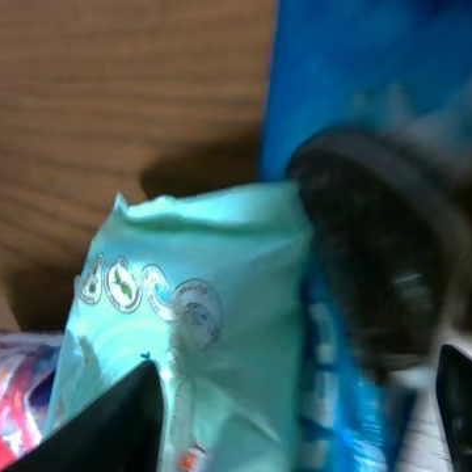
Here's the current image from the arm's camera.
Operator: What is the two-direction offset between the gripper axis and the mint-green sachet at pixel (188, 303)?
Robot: Translate 21 mm left and 20 mm up.
